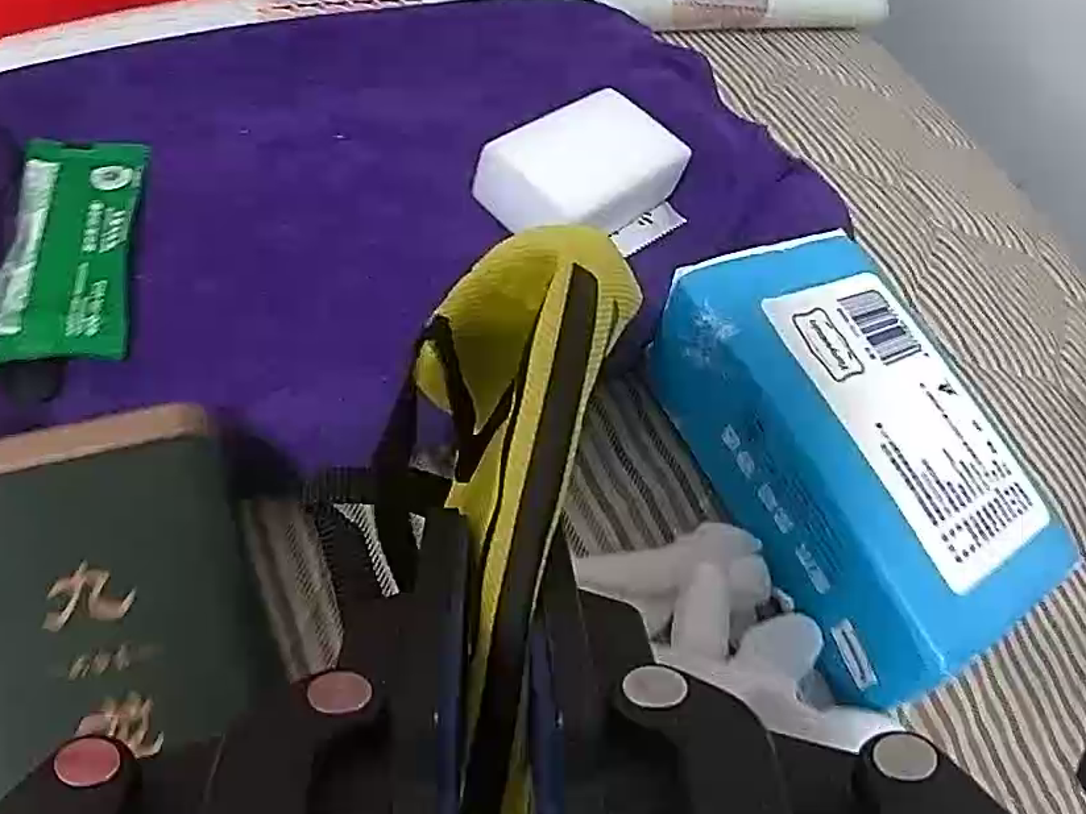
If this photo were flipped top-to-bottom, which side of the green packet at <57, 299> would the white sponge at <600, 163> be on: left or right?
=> right
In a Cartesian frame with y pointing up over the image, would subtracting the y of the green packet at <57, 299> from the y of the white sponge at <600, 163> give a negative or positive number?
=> positive
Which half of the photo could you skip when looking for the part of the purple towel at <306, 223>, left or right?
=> right
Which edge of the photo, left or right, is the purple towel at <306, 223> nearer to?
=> left
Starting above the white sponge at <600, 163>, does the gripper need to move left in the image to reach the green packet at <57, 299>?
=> yes
